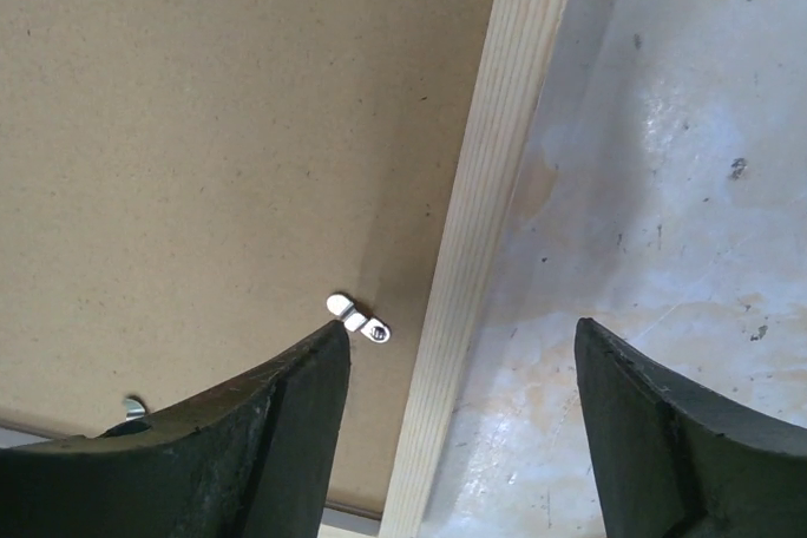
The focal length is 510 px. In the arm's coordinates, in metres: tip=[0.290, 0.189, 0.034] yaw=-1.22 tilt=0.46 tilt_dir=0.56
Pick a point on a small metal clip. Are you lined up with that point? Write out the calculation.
Small metal clip: at (376, 332)
Where the gripper would land: (469, 300)
Error right in the picture ≈ -0.031 m
Error up in the picture ≈ -0.015 m
Picture right, in the arm's axes = (cos(yaw), sin(yaw)) = (cos(-1.22), sin(-1.22)) = (0.344, -0.939)
Picture up, in the arm's axes = (-sin(yaw), cos(yaw)) = (0.939, 0.344)
Move = error right × picture right + error up × picture up = -0.031 × (0.344, -0.939) + (-0.015) × (0.939, 0.344) = (-0.025, 0.024) m
Goal = tip + move = (0.290, 0.189) + (-0.025, 0.024) = (0.265, 0.213) m
Length of the move = √((-0.025)² + 0.024²) = 0.035 m
Lined up (within 0.02 m)? 0.035 ≥ 0.02, so no
